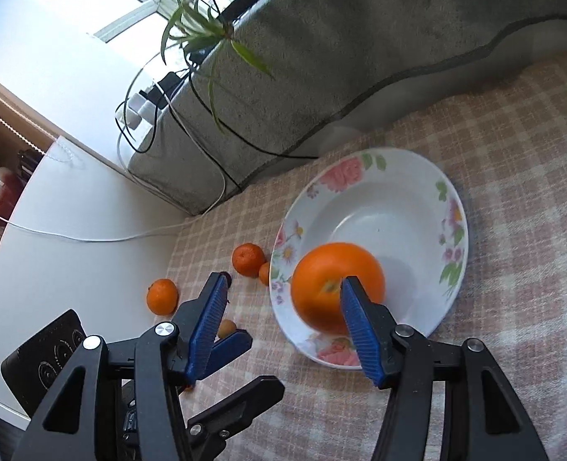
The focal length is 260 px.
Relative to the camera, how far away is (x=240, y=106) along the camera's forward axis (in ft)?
1.003

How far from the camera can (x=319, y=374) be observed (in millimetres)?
193

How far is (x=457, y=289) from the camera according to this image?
0.122 metres

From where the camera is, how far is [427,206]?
0.175 meters

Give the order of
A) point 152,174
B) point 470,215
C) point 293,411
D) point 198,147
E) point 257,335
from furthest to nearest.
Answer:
point 152,174 > point 198,147 > point 257,335 > point 293,411 > point 470,215

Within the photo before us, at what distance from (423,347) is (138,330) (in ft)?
1.862

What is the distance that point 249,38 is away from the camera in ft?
0.713

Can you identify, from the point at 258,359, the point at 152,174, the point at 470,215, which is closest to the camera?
the point at 470,215

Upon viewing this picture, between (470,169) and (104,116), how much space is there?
70.0cm

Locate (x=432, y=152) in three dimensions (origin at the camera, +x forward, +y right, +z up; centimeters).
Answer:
(20.9, 14.5, 7.3)

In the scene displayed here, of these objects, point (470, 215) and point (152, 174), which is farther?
point (152, 174)

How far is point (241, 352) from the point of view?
16.9 cm

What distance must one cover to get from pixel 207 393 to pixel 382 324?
294mm

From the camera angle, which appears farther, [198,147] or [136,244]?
[136,244]

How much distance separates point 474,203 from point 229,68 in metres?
0.291

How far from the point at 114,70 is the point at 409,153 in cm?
73.8

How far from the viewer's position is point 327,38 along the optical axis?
20.5cm

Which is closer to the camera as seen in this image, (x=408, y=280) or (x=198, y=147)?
(x=408, y=280)

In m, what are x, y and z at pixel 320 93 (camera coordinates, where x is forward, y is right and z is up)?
(0.271, 0.045, 0.161)

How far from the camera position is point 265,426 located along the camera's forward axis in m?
0.197

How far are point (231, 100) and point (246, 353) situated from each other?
0.311m

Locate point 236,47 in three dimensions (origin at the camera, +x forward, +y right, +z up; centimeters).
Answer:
(17.5, -4.0, 15.5)

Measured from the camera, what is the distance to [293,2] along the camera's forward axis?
17.4 centimetres
